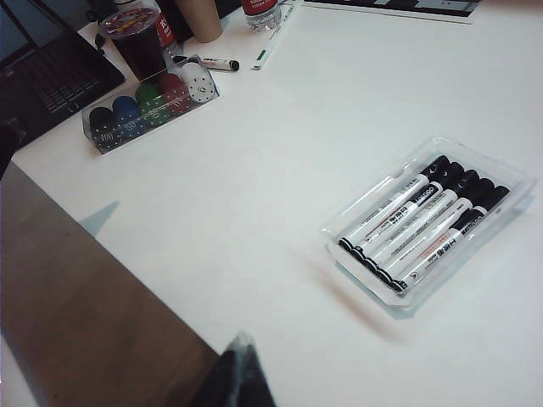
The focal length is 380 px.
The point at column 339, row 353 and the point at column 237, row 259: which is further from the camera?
the point at column 237, row 259
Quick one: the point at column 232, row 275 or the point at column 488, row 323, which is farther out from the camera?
the point at column 232, row 275
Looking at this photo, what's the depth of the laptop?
75.7cm
